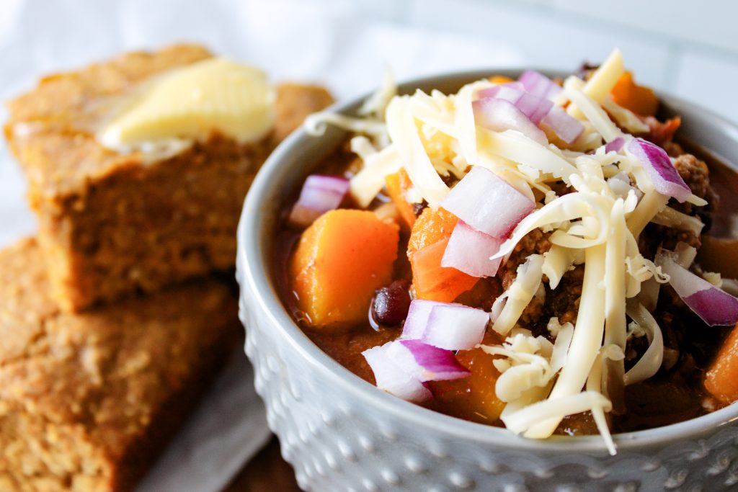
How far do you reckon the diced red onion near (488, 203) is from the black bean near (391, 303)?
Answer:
2.9 cm
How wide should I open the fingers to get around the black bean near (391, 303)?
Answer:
0.8 cm
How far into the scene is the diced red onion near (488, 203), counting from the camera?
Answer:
23.7 cm
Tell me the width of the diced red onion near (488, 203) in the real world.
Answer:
1.6 cm
